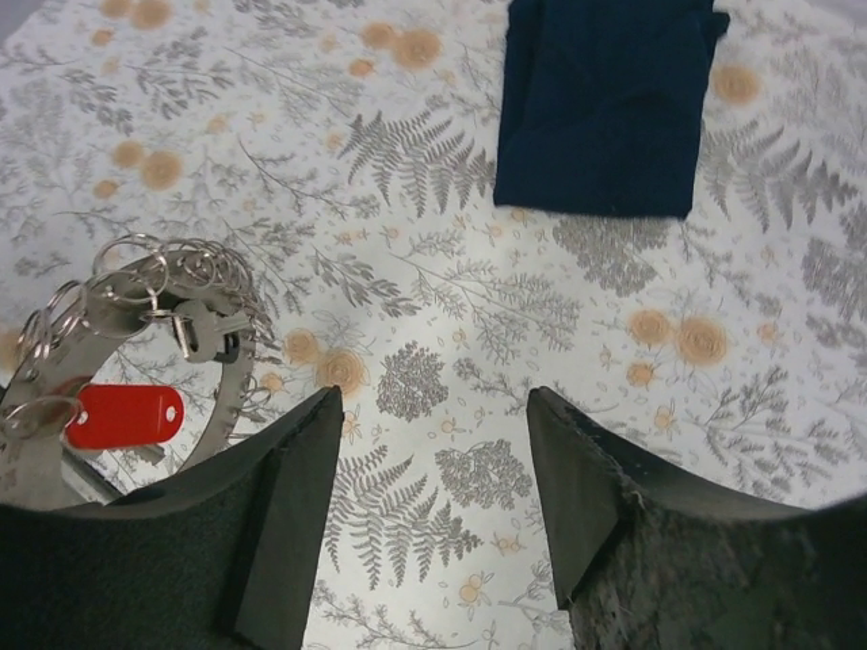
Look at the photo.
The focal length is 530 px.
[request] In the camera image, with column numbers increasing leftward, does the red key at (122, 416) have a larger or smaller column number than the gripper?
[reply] Larger
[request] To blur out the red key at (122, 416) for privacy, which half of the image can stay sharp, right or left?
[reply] Right
